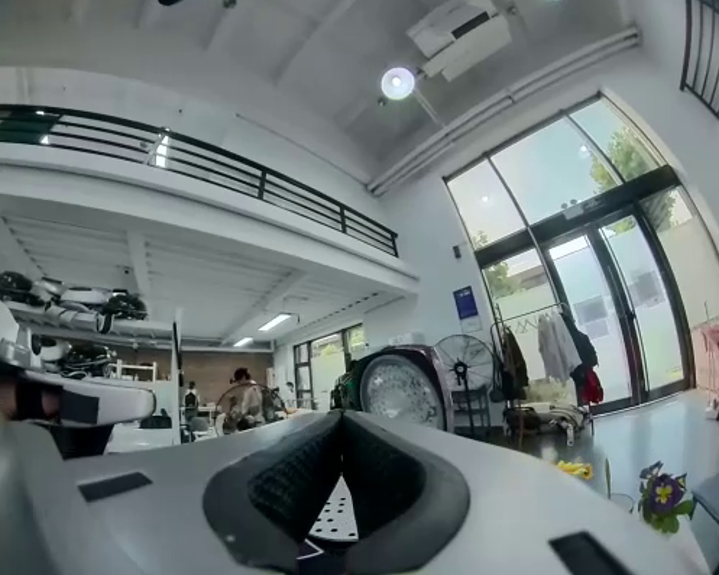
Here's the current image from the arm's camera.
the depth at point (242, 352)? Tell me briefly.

Point (242, 352) is at a depth of 5.760 meters.

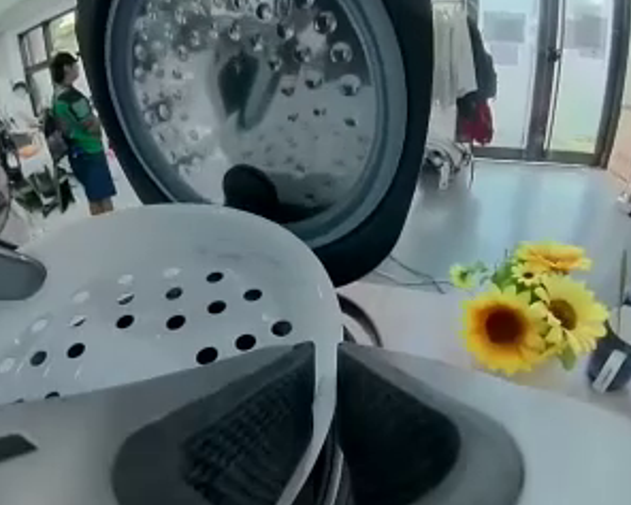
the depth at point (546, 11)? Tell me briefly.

Point (546, 11) is at a depth of 2.034 meters.

